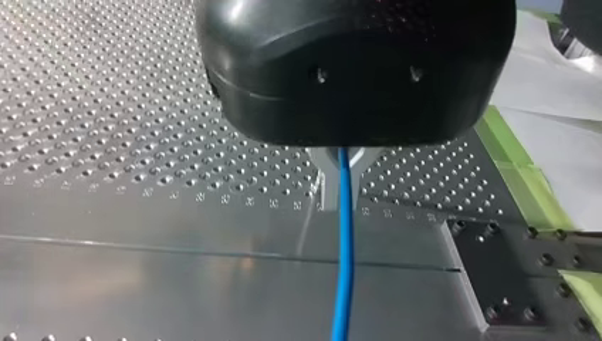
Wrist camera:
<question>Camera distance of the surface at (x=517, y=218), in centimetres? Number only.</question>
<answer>39.8</answer>
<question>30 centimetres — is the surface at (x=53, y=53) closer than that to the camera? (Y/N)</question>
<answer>N</answer>
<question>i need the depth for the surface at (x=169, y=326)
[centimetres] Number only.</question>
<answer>26.4</answer>
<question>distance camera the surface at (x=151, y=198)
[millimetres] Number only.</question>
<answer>337</answer>
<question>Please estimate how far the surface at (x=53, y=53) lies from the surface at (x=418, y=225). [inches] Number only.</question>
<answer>16.3</answer>
